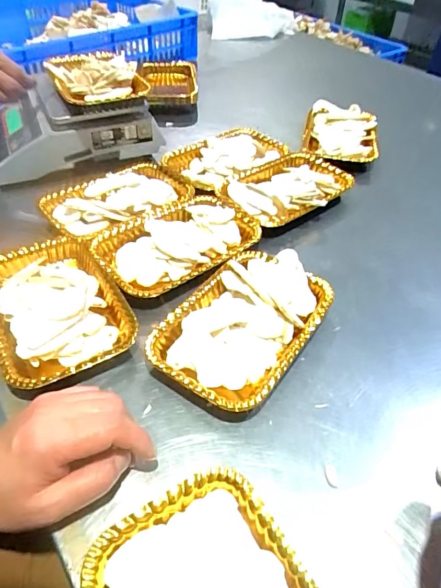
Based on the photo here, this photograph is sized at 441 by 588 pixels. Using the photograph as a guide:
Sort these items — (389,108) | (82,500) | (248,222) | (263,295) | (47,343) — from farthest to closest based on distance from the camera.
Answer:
(389,108), (248,222), (263,295), (47,343), (82,500)

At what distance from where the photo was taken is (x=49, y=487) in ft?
0.897

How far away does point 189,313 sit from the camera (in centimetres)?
40.9

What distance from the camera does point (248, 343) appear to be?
405 mm

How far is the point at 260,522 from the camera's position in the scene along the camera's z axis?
0.283 metres

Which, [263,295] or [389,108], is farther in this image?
[389,108]

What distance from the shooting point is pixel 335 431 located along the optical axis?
0.349 meters

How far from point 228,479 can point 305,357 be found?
149 mm

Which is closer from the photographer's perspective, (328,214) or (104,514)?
(104,514)

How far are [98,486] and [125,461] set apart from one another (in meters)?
0.024

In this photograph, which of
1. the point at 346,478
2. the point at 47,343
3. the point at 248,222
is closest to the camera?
the point at 346,478

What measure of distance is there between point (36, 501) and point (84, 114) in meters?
0.473

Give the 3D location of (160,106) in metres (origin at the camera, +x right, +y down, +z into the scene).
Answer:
(-0.112, -0.348, 0.774)

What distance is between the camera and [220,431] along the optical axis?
344 millimetres

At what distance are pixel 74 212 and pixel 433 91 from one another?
110.4 centimetres

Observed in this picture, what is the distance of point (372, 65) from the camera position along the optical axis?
1203 millimetres

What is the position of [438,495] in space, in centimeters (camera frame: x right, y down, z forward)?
(16.4, 15.2, 31.5)

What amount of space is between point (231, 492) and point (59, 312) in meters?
0.219

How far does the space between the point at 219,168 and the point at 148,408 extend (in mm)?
399

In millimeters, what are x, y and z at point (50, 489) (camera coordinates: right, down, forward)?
(-111, 128, 273)

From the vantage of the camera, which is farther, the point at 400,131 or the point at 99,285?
the point at 400,131

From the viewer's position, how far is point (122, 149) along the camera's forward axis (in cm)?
61.5

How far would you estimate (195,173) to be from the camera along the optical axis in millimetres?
626
